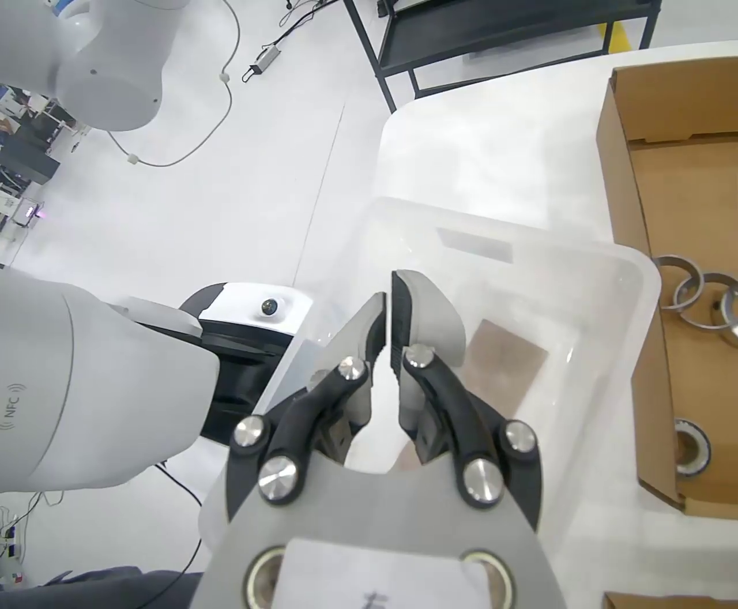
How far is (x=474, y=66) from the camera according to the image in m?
1.334

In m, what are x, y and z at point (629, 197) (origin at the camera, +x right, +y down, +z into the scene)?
(0.190, -0.066, 0.201)

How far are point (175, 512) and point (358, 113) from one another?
7.423 feet

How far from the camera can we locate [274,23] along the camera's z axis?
8.033ft

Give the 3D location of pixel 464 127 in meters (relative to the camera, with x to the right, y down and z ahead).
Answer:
(0.112, -0.201, 0.348)

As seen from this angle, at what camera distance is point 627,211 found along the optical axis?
0.676ft

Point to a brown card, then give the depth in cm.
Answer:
[507, 361], 23.7 cm

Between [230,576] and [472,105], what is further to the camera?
[472,105]

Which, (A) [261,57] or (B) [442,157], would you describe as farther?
(A) [261,57]

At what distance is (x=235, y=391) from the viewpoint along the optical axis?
766 mm

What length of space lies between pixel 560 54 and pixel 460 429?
173.7 cm

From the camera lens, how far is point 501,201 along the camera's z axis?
293 mm

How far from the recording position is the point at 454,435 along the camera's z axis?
2.48 inches

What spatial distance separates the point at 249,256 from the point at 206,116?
5.386 feet

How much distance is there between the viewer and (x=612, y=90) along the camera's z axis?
221 mm

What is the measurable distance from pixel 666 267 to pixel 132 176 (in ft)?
11.124

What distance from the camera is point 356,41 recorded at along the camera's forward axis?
1917 millimetres

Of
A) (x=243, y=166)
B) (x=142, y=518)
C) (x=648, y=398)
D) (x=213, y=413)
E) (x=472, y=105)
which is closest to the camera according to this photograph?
(x=648, y=398)
